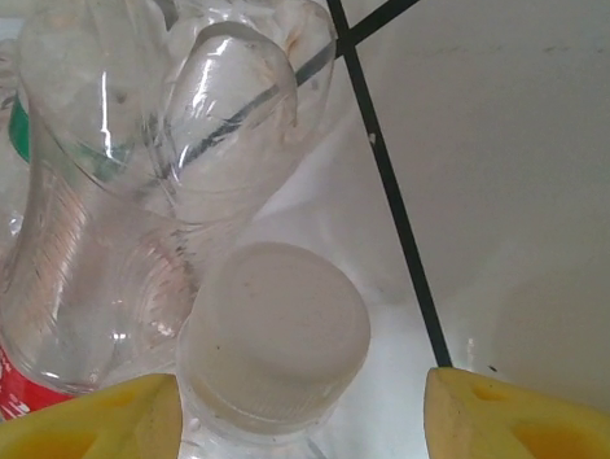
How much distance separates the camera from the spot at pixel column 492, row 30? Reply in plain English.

Looking through the camera, the spot at pixel column 492, row 30 is about 86 millimetres away.

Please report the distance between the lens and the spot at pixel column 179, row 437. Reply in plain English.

In camera coordinates, the spot at pixel column 179, row 437 has a depth of 93 millimetres.

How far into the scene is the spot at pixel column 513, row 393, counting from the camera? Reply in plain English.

The depth of the spot at pixel column 513, row 393 is 79 millimetres.

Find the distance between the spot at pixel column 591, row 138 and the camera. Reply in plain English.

The distance from the camera to the spot at pixel column 591, row 138 is 78 millimetres.

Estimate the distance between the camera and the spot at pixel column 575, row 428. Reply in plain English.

The spot at pixel column 575, row 428 sits 71 millimetres from the camera.

